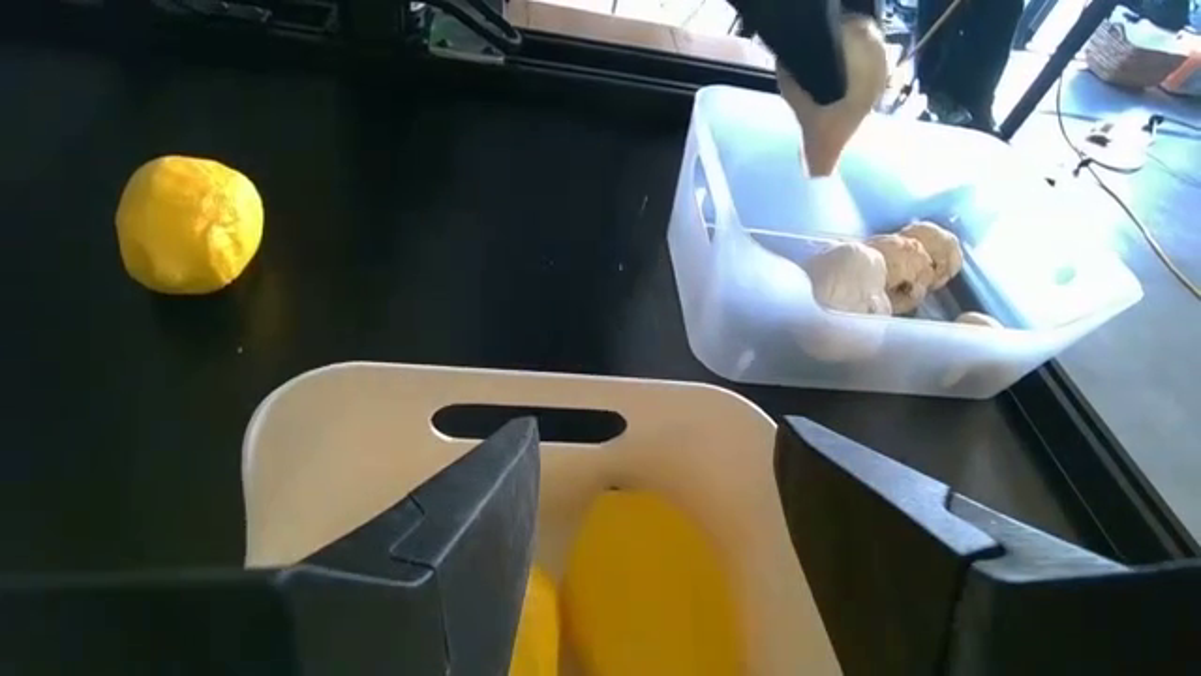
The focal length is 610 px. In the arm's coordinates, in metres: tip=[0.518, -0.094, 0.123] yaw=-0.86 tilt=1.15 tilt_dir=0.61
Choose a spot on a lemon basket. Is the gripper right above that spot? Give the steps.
Lemon basket: at (357, 442)
Going straight down, the gripper lands at: (578, 623)
Error right in the picture ≈ -0.069 m
Error up in the picture ≈ 0.038 m
Picture right, in the arm's axes = (cos(yaw), sin(yaw)) = (cos(-0.86), sin(-0.86)) = (0.652, -0.758)
Picture up, in the arm's axes = (-sin(yaw), cos(yaw)) = (0.758, 0.652)
Move = error right × picture right + error up × picture up = -0.069 × (0.652, -0.758) + 0.038 × (0.758, 0.652) = (-0.016, 0.077) m
Goal = tip + move = (0.518, -0.094) + (-0.016, 0.077) = (0.502, -0.017) m
Distance to move = √((-0.016)² + 0.077²) = 0.079 m
Lined up (within 0.02 m)? 0.079 ≥ 0.02, so no
